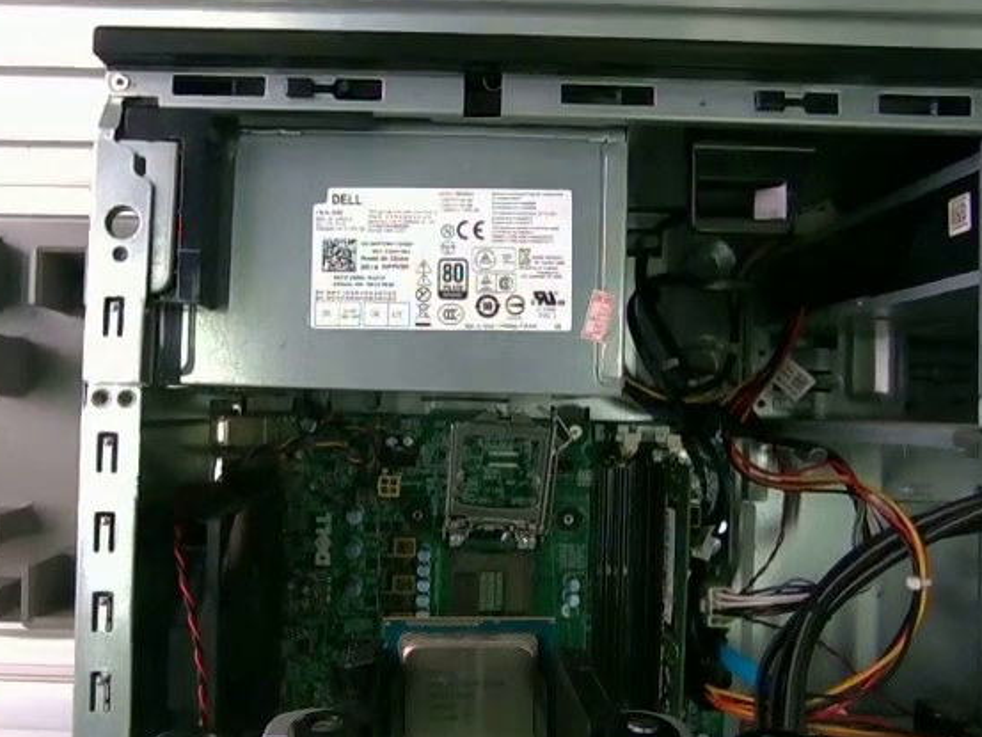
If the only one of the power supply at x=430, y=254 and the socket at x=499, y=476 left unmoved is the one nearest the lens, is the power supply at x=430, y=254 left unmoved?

yes

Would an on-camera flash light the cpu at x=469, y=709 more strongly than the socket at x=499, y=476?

yes

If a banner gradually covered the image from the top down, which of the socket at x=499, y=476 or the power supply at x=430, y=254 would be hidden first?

the power supply

